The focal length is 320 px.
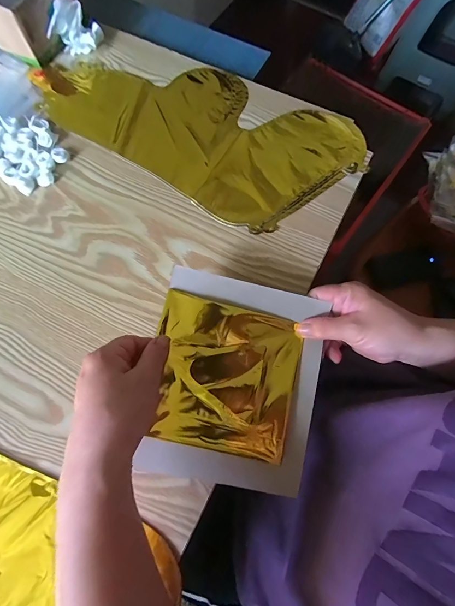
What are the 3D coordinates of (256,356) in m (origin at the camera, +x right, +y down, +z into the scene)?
(0.029, 0.053, 0.318)

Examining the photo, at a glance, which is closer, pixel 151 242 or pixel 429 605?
pixel 429 605

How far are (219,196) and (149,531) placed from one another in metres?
0.359

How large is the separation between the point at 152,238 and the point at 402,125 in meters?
0.771

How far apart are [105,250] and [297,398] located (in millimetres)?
271

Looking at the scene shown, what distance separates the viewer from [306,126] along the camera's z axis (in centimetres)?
44.0

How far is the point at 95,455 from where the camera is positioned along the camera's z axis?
0.206 meters

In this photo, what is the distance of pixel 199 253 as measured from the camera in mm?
381

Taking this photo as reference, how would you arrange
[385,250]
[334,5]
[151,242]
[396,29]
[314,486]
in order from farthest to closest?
[334,5] > [396,29] > [385,250] > [151,242] > [314,486]

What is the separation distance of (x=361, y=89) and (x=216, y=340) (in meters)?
0.841

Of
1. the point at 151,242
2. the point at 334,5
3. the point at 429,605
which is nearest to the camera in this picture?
the point at 429,605

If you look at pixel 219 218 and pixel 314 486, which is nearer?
pixel 314 486

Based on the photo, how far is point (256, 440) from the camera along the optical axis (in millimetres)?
296

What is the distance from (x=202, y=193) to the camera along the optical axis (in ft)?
1.331

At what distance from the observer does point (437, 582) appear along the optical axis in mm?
164

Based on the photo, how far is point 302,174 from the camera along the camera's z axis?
418mm

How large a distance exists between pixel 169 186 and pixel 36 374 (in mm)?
265

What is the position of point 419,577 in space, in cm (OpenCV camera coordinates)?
(10.4, 14.9, 16.9)

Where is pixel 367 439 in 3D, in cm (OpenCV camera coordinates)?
(12.3, 12.0, 27.9)

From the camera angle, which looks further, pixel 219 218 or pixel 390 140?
pixel 390 140

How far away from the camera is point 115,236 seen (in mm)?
390

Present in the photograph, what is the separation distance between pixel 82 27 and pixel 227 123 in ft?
0.880

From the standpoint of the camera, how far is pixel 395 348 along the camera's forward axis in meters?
0.293
